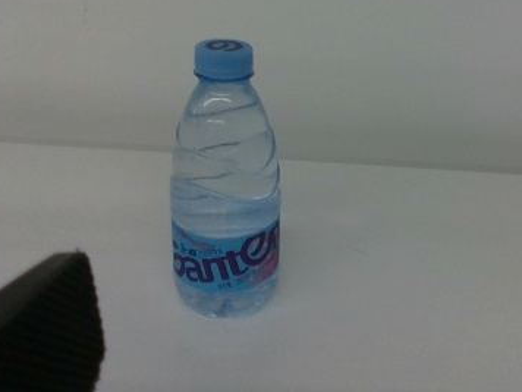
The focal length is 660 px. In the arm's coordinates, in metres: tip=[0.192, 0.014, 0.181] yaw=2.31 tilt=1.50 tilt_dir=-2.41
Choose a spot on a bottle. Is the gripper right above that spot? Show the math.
Bottle: pixel (225, 163)
Spot straight below the gripper: below the image
Error right in the image ≈ -0.054 m
Error up in the image ≈ 0.227 m
Image right, in the arm's axes = (cos(yaw), sin(yaw)) = (cos(2.31), sin(2.31)) = (-0.674, 0.739)
Image up, in the arm's axes = (-sin(yaw), cos(yaw)) = (-0.739, -0.674)
Move = error right × image right + error up × image up = -0.054 × (-0.674, 0.739) + 0.227 × (-0.739, -0.674) = (-0.131, -0.193) m
Target = tip + move = (0.192, 0.014) + (-0.131, -0.193) = (0.061, -0.179) m
Distance to move = √((-0.131)² + (-0.193)²) = 0.233 m
Lined up (within 0.02 m)? 0.233 ≥ 0.02, so no
